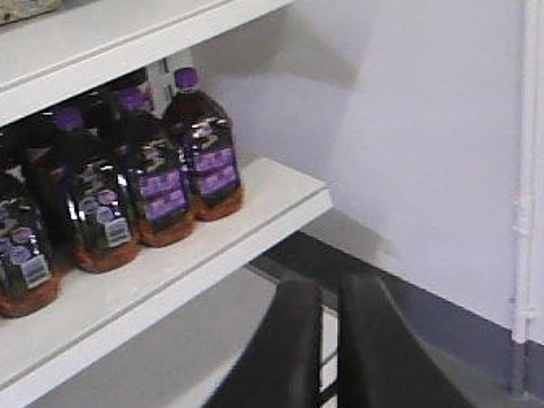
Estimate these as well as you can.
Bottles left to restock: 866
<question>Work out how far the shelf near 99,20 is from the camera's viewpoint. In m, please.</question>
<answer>0.893 m</answer>
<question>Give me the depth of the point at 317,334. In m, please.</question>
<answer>0.099 m</answer>
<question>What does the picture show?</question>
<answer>Dark bottles with purple caps and labels stand on a white shelf beside a plain pale wall, with dark gripper fingers at the bottom.</answer>
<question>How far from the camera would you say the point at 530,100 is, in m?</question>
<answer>0.928 m</answer>
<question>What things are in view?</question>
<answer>There are dark bottles, white shelves, a pale wall, a white vertical pipe or post and dark gripper fingers.</answer>
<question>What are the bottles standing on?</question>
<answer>They are standing on a white shelf.</answer>
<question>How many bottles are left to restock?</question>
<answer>There are 866 bottles left to restock.</answer>
